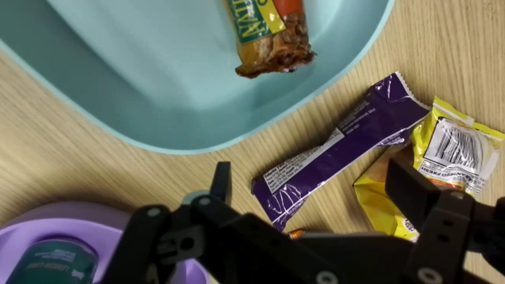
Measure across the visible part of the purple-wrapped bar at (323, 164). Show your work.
True size ≈ 13.8 cm
Edge pixels: (265, 210), (411, 95)
Apparent size = √((411 - 265)² + (210 - 95)²) = 186 px
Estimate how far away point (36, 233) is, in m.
0.235
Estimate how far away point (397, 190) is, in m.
0.146
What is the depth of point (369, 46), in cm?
16.1
